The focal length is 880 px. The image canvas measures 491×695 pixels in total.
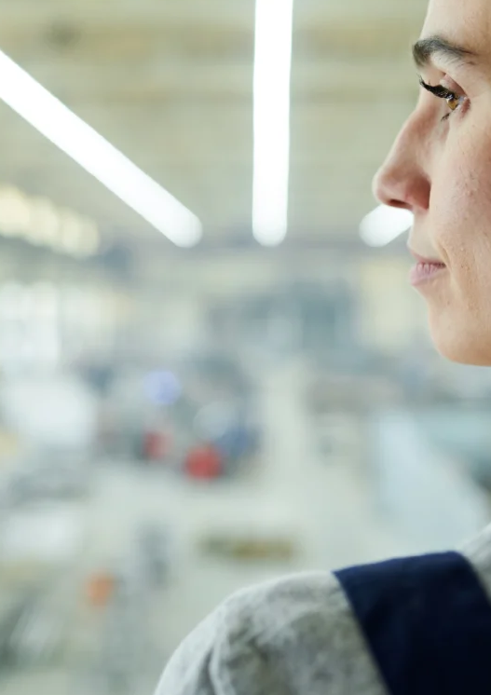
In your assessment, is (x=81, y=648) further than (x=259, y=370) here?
No

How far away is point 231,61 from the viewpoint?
801cm

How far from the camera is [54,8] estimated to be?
6.13 meters

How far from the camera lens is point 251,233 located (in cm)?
2307

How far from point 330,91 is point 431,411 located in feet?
11.9

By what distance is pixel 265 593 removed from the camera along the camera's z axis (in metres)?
0.51

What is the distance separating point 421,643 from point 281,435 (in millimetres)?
13977

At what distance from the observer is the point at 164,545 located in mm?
7790

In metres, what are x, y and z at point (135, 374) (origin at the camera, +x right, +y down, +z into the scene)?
(-2.02, 0.48, 16.09)

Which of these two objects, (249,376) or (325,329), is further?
(325,329)

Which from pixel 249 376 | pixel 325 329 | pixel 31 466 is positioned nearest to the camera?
pixel 31 466

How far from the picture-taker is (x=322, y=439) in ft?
44.1

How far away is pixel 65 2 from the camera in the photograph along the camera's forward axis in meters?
6.06

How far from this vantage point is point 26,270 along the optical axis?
56.0ft

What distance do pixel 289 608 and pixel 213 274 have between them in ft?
87.1

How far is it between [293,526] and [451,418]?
1.92 meters

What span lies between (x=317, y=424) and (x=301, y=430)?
12.4 inches

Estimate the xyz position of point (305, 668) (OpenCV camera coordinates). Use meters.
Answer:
(0.03, 0.17, 0.47)

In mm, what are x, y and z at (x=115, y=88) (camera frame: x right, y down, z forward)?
(-1360, -2716, 9068)

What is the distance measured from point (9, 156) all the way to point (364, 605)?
13381mm

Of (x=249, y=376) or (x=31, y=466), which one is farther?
(x=249, y=376)

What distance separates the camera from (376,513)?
8.95 m

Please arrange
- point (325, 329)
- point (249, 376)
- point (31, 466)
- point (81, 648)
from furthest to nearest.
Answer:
point (325, 329)
point (249, 376)
point (31, 466)
point (81, 648)
